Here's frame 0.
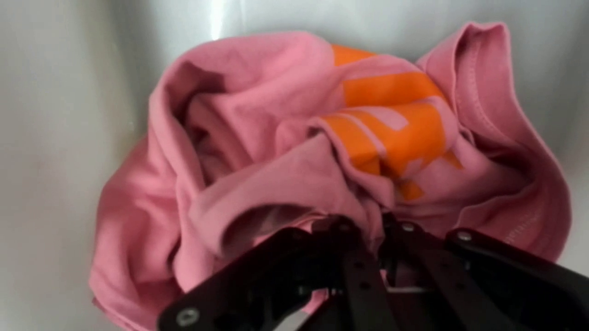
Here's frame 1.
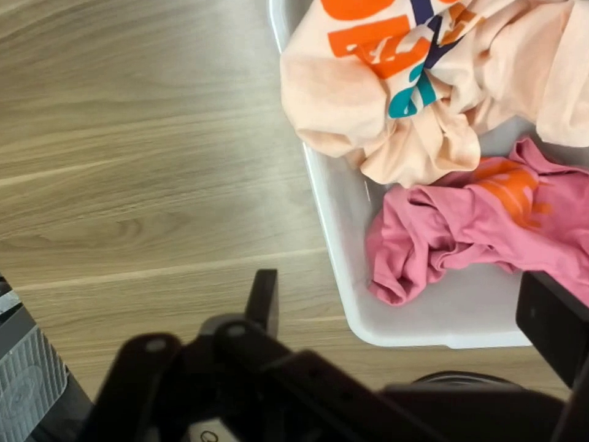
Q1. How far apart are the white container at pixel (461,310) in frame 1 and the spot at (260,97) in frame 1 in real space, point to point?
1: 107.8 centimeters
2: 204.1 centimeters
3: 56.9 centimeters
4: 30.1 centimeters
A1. 4

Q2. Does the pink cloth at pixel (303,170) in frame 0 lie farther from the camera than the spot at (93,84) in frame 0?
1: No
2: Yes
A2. 1

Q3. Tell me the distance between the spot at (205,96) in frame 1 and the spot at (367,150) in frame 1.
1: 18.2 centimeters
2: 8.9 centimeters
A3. 1

